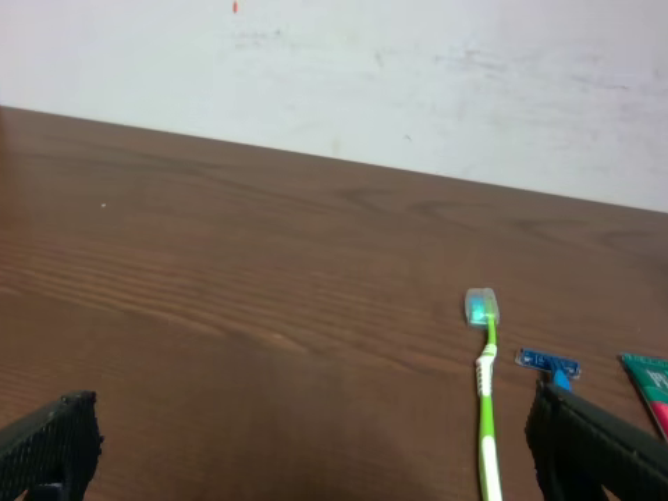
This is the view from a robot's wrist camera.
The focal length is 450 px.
Query: I need the actual distance from the surface at 11,195 to the toothbrush at 490,390, not the on-screen one. Report lengths in metres.
Result: 0.480
Query: For this image, determine the depth of the toothbrush at 490,390. Report lengths in metres.
Result: 0.313
Query: Less than 0.3 m from the camera: is that where the surface at 317,202 is? True or false?
Result: false
Query: Roughly how far is the surface at 514,201 from the surface at 610,155 in the actual scene? Report lengths in metres.
Result: 0.129
Query: dist the surface at 664,82 to the surface at 642,110? Report lengths in metres.
Result: 0.033
